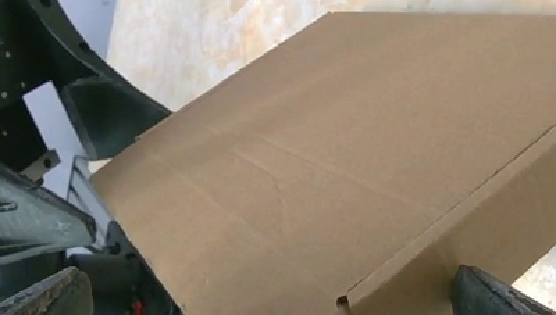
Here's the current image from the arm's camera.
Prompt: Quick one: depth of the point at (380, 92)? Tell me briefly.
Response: Roughly 8.6 inches.

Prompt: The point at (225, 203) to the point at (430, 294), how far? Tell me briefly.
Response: About 3.2 inches apart.

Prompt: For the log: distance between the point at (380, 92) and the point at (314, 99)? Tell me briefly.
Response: About 1.2 inches, straight-line.

